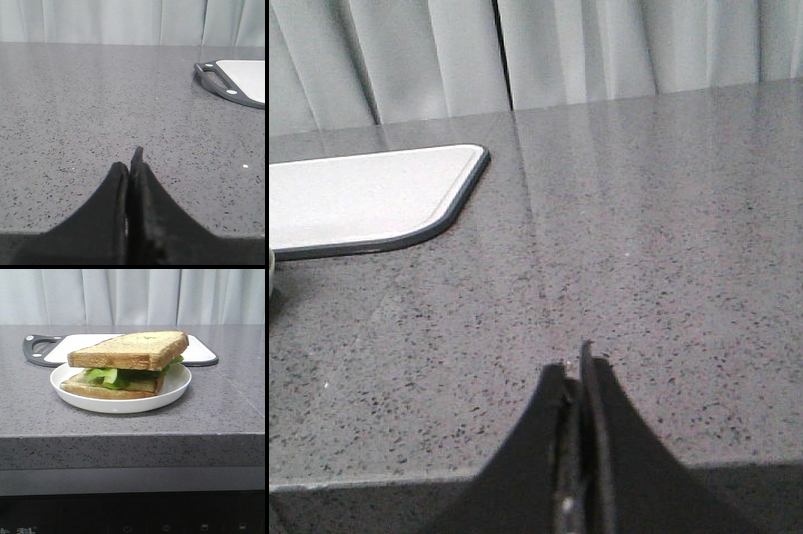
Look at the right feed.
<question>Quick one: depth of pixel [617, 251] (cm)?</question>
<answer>I'd estimate 34.9 centimetres.</answer>
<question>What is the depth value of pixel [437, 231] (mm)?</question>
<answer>Depth: 411 millimetres.</answer>
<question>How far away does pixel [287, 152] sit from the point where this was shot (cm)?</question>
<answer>I'd say 70.7 centimetres.</answer>
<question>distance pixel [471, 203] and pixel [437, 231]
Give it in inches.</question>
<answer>2.5 inches or so.</answer>
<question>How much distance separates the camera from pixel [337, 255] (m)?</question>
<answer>Roughly 0.403 metres.</answer>
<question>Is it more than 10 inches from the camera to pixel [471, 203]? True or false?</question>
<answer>true</answer>
